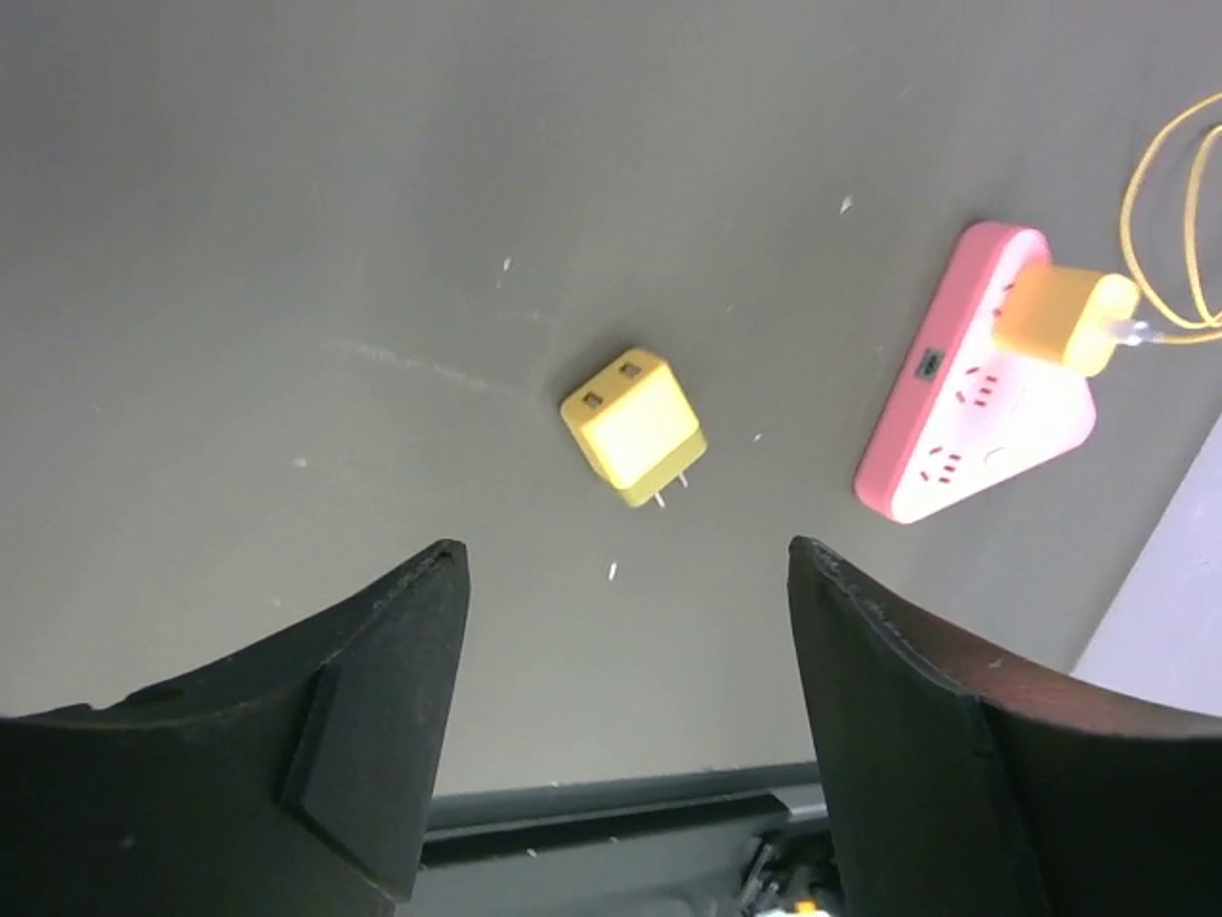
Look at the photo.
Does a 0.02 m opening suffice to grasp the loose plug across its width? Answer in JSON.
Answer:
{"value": false}
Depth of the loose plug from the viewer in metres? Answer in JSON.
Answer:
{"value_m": 0.271}
